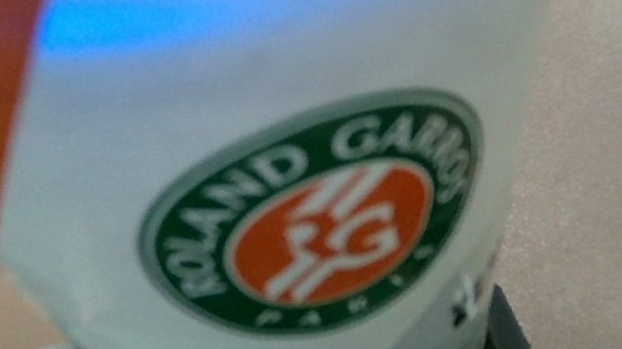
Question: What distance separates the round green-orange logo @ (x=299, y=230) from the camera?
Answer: 70 mm

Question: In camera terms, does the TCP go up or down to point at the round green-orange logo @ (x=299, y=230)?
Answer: Up

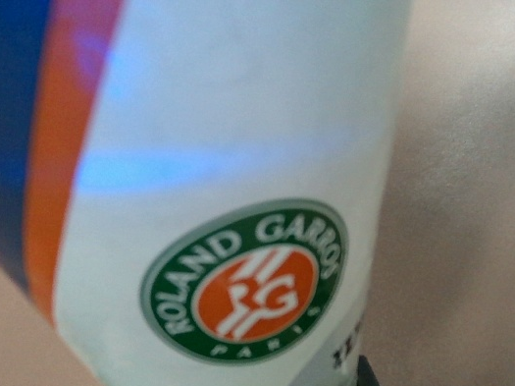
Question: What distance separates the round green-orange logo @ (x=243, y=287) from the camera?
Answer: 75 mm

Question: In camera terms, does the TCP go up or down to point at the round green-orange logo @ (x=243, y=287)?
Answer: Up

